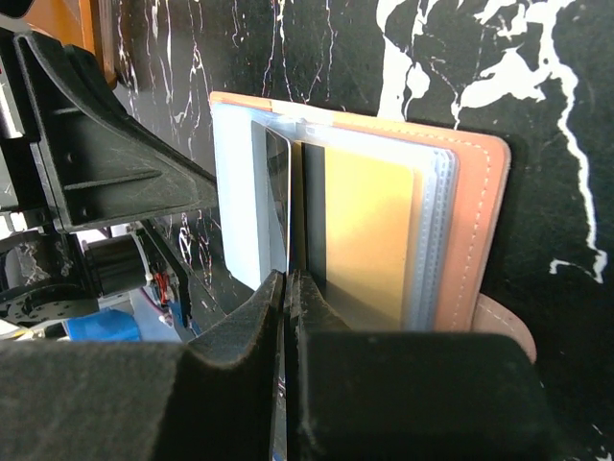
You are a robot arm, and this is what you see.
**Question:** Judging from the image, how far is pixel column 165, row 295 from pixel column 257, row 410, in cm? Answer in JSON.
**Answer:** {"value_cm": 37.4}

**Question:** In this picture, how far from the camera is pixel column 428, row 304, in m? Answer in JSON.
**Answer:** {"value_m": 0.106}

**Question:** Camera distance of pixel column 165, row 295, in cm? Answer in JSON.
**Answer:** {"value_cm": 41.0}

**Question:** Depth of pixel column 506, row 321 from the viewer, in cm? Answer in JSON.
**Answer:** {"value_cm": 9.6}

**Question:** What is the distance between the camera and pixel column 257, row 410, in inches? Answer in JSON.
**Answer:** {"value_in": 2.7}

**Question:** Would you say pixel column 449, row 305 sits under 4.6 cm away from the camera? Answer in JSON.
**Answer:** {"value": false}

